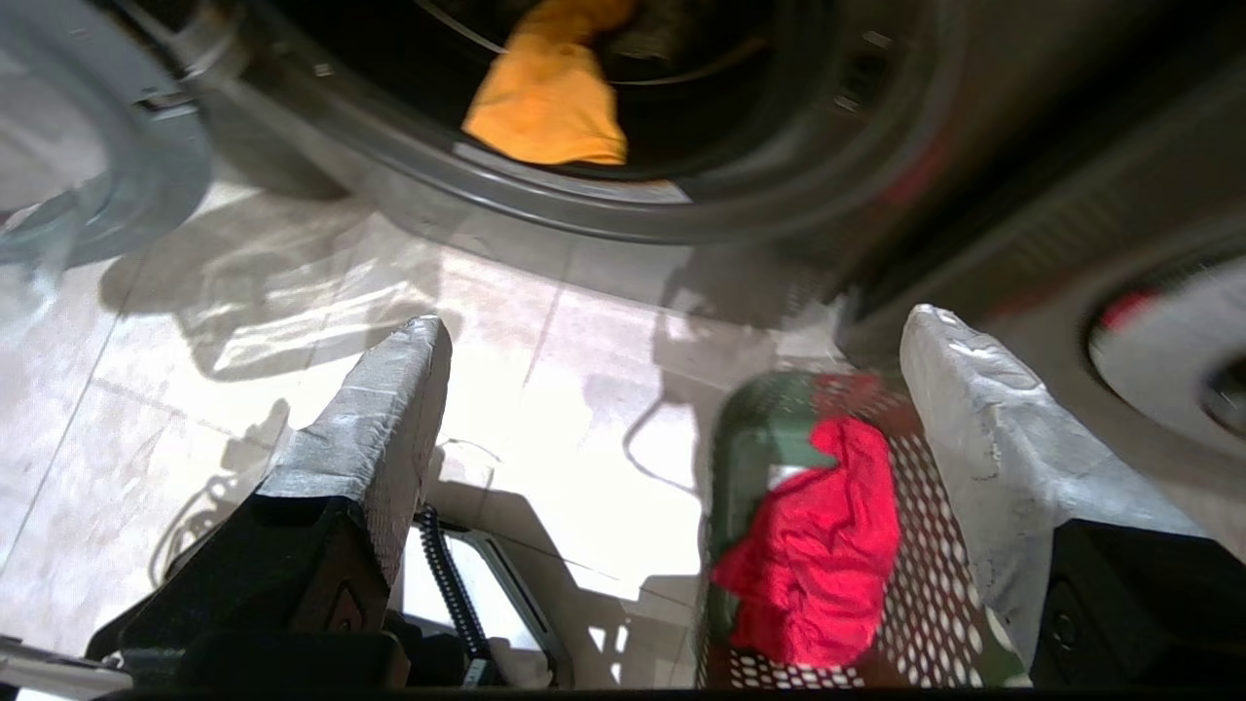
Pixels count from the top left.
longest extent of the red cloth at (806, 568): 31.7 cm
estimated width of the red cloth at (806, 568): 17.7 cm
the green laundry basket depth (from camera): 64.1 cm
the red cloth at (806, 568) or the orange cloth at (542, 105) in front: the orange cloth
